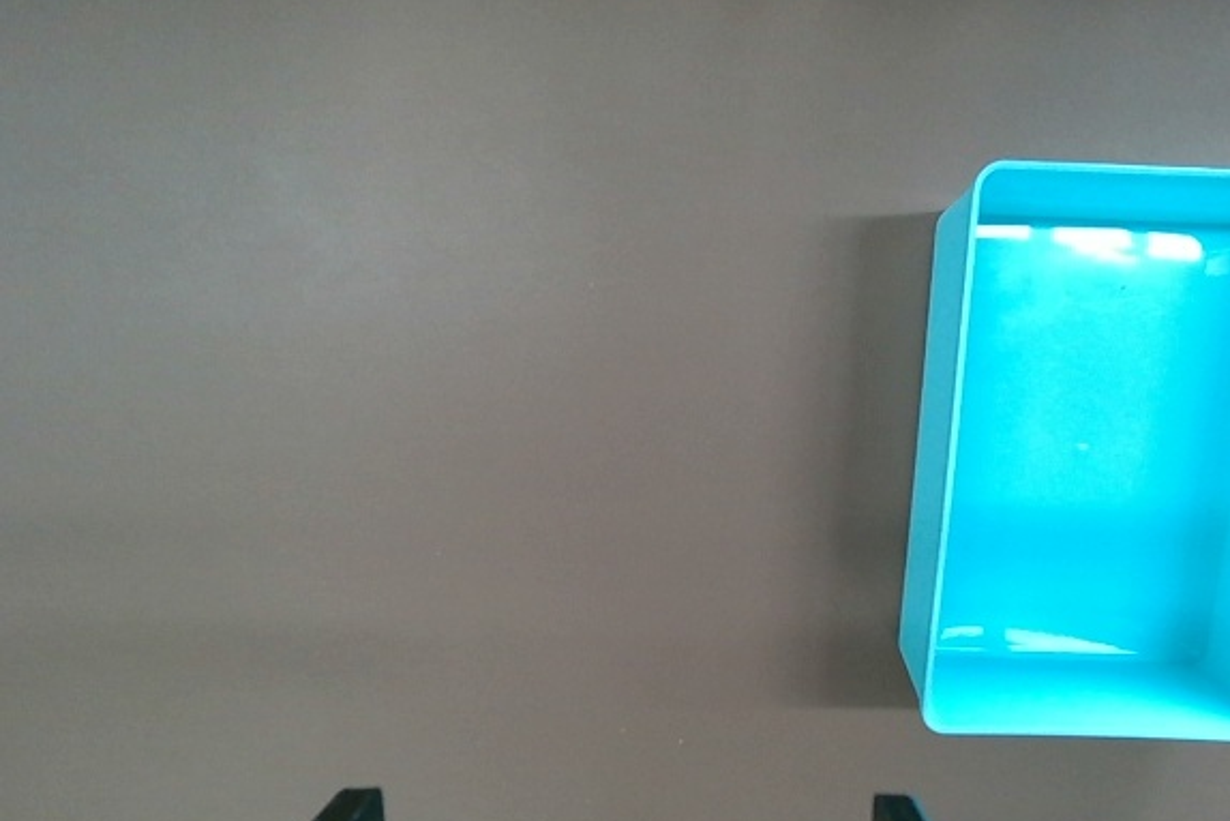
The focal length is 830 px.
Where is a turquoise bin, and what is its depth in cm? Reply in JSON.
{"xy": [1141, 509], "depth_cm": 56.4}
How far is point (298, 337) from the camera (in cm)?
54.6
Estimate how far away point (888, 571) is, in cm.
57.7
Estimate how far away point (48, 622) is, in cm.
58.7
